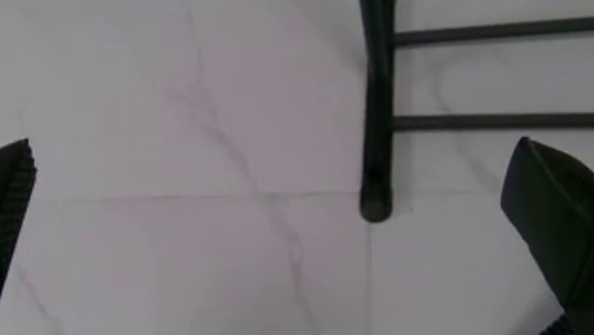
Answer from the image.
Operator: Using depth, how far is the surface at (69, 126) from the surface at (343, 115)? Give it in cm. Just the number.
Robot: 43.2
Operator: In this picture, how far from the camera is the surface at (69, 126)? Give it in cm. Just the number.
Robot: 95.7
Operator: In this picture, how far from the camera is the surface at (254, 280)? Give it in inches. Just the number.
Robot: 31.0
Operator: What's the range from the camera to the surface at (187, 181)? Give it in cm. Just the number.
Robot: 87.4
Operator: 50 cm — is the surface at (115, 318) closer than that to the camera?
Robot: no
